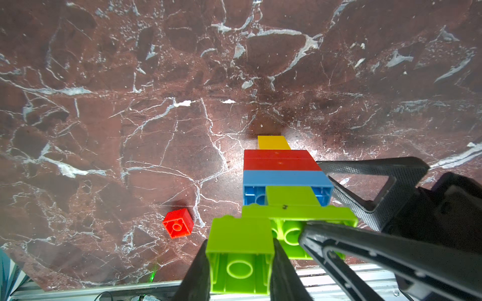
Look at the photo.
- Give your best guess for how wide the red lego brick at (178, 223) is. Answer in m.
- About 0.039 m
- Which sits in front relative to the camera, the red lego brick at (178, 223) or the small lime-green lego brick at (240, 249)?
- The small lime-green lego brick
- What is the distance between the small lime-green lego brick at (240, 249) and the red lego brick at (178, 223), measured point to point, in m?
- About 0.198 m
